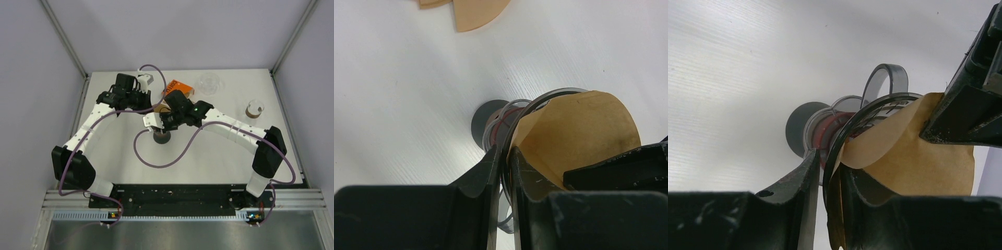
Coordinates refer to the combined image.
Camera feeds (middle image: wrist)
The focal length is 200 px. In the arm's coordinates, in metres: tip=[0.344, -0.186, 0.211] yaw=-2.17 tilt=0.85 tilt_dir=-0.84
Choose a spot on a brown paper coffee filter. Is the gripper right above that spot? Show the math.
Brown paper coffee filter: pixel (579, 136)
Where the gripper would land: (476, 132)
Error right in the image: about 0.066 m
Error up in the image: about 0.009 m
Image right, in the arm's axes = (cos(yaw), sin(yaw)) = (cos(-2.17), sin(-2.17)) = (-0.564, -0.826)
Image up, in the arm's axes = (-sin(yaw), cos(yaw)) = (0.826, -0.564)
Move = error right * image right + error up * image up = 0.066 * (-0.564, -0.826) + 0.009 * (0.826, -0.564) = (-0.030, -0.060) m
New position = tip + move = (0.344, -0.186) + (-0.030, -0.060) = (0.314, -0.246) m
Distance to move = sqrt((-0.030)^2 + (-0.060)^2) = 0.067 m
Lined up (within 0.02 m)? 0.067 >= 0.02, so no
